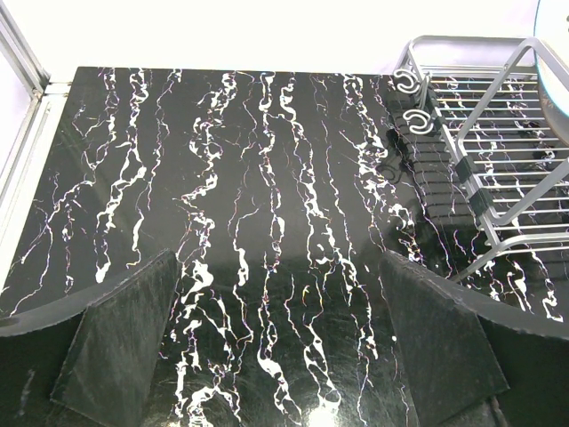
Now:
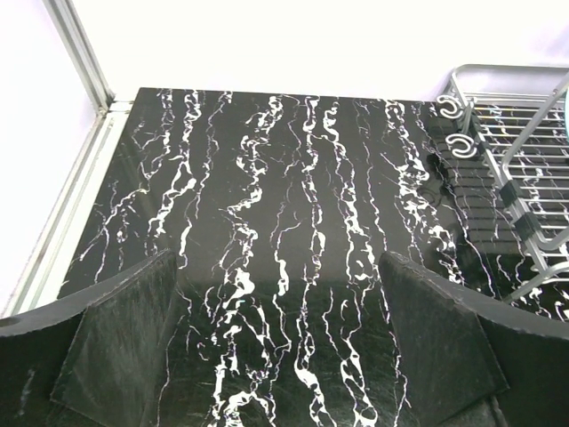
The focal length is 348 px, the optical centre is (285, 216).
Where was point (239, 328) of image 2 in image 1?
[199, 323]
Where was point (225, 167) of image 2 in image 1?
[177, 153]
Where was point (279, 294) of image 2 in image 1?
[239, 284]
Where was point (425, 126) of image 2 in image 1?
[383, 101]
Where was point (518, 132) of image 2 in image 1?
[474, 106]
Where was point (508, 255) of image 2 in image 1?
[465, 230]
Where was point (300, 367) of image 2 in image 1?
[263, 357]
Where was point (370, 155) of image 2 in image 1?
[328, 133]
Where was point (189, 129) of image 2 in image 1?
[136, 112]
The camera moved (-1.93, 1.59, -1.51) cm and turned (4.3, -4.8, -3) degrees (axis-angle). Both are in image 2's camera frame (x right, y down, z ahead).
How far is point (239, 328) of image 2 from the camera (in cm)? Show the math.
Match in image 1: (199, 323)
Lens distortion: small
Corrected for the turn = (199, 323) rotated by (-4.3, 4.8, 3) degrees = (221, 346)
Parallax in x = 221 − 239 = -18 px
Pixels from centre = 221 − 285 = -64 px
Depth = (focal length × move right − pixels from centre × move ahead) ÷ parallax = (348 × (-1.93) − (-64) × (-1.51)) ÷ (-18) = (-671.64 − 96.64) ÷ (-18) = -768.28 ÷ (-18) = 42.7 cm
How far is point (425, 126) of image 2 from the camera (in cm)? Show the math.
Match in image 1: (383, 101)
Lens distortion: small
Corrected for the turn = (383, 101) rotated by (-4.3, 4.8, 3) degrees = (418, 133)
Parallax in x = 418 − 425 = -7 px, too small to triangulate
Depth ≈ 66.5 cm
